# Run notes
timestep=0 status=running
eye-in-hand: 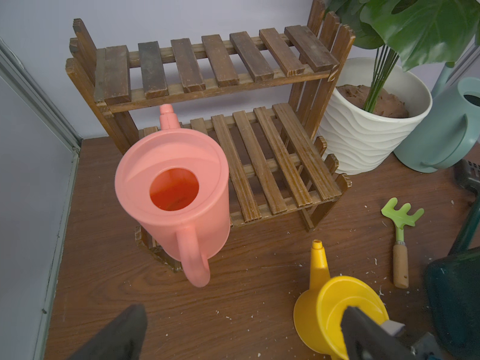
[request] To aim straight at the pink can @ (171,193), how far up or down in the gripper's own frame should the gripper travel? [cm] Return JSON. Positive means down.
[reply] {"down_cm": -0.3}
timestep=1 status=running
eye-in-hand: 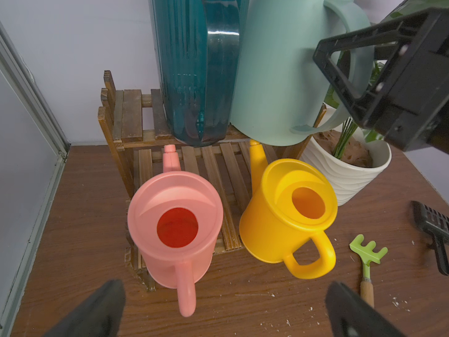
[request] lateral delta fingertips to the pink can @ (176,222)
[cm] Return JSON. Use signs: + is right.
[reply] {"right_cm": -4.8}
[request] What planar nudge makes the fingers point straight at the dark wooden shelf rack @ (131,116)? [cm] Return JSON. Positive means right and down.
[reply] {"right_cm": -12.3, "down_cm": -1.5}
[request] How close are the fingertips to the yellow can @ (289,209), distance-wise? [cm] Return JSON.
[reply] {"estimate_cm": 15.9}
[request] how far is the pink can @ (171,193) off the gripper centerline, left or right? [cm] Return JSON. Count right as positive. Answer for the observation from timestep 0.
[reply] {"right_cm": -6.4}
